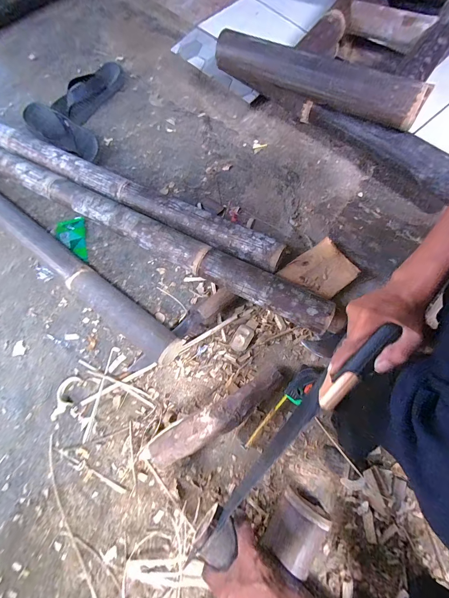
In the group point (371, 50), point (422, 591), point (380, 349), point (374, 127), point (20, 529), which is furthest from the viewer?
point (371, 50)

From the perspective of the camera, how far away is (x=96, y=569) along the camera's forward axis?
464 mm

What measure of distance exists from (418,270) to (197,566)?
0.585 metres

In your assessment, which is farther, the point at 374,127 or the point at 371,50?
the point at 371,50

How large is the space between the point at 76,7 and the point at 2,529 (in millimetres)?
1655

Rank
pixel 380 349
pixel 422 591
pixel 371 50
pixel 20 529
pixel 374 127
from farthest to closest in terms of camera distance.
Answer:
pixel 371 50, pixel 374 127, pixel 20 529, pixel 422 591, pixel 380 349

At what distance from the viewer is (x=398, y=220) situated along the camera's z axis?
0.637 m

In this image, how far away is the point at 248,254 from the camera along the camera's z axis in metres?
0.577

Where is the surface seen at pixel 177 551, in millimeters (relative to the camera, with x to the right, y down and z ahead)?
(-82, 437, 461)

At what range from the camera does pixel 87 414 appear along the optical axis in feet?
1.826

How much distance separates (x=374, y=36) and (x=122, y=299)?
867 millimetres

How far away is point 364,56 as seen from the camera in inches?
27.38

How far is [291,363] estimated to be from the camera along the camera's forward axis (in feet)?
1.857

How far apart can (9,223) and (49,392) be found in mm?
416

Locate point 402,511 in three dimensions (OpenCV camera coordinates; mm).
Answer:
(300, 357, 447)

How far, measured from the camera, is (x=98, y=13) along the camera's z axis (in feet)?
3.336

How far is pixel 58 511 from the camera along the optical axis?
50.4cm

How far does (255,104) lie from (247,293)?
1.994 feet

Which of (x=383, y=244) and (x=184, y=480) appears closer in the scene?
(x=184, y=480)

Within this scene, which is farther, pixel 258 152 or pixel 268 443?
pixel 258 152

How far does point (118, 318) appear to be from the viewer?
21.37 inches

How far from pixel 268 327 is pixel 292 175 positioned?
42.9 centimetres

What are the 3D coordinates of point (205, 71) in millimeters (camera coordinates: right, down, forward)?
(-58, -712, 833)
